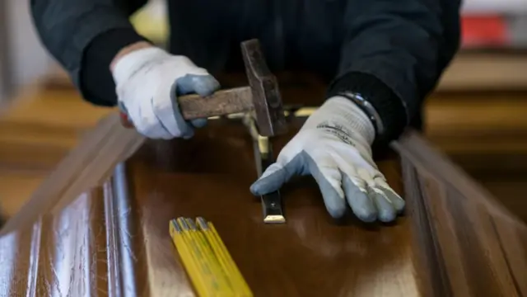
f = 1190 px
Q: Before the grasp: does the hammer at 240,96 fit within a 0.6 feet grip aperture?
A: yes
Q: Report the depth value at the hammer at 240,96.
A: about 5.0 feet
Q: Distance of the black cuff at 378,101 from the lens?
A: about 5.4 feet
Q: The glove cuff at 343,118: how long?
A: about 0.3 feet
